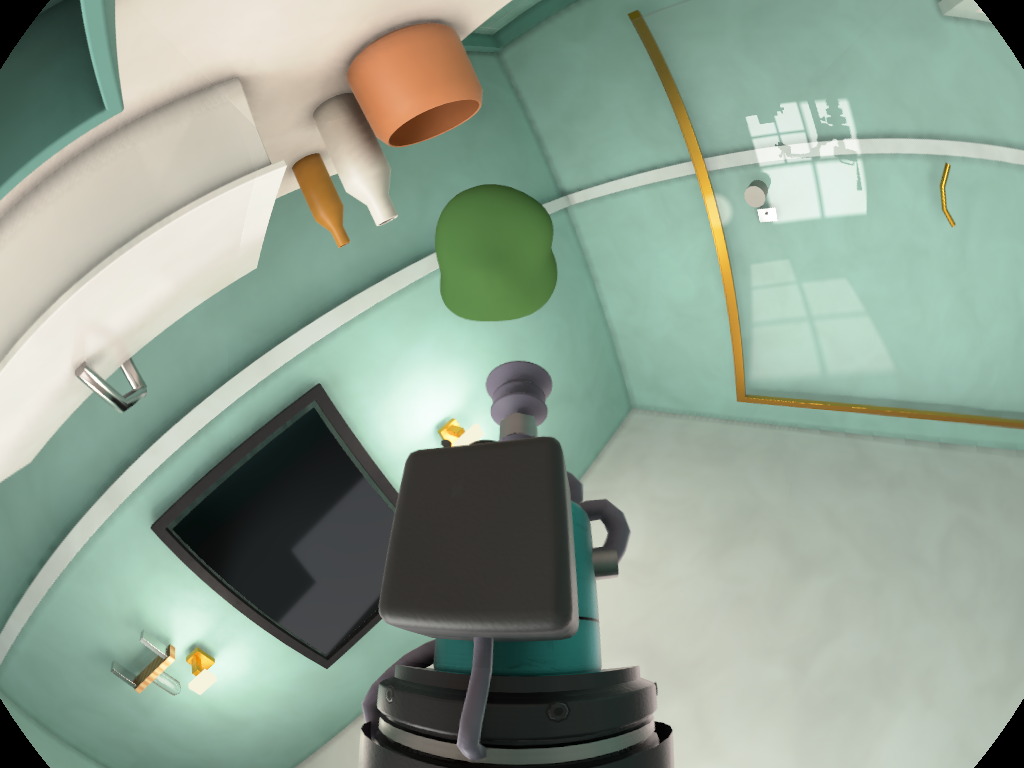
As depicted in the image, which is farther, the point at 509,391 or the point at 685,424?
the point at 685,424

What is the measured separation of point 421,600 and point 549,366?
2.123 m

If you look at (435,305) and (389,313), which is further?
(435,305)

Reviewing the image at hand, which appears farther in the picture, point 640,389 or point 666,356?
point 640,389

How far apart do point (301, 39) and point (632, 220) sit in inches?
81.28

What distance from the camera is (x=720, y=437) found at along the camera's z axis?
2192mm

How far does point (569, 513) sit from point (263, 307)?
1.411 metres

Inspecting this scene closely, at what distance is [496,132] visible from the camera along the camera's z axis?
174.2cm

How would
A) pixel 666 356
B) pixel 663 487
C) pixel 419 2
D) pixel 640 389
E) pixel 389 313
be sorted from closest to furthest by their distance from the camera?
pixel 419 2, pixel 389 313, pixel 663 487, pixel 666 356, pixel 640 389

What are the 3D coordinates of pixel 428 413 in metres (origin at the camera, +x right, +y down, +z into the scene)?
(-0.380, 0.134, 1.616)

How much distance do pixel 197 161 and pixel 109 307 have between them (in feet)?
0.673

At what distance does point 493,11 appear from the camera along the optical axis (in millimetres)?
324

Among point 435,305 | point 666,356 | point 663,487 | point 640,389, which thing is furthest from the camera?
point 640,389

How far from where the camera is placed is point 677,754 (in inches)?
30.65

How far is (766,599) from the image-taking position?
3.891 feet

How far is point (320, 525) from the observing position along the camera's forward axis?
123.1 centimetres

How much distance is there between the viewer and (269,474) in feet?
3.591

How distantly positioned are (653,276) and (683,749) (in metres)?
2.503

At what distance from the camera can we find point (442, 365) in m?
1.651

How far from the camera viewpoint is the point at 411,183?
144.5cm

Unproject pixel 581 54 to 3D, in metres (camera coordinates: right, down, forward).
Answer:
(0.391, -1.853, 1.413)

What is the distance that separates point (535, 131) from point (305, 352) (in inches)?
75.38

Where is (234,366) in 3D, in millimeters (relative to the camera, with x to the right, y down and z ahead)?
(-993, -63, 1031)
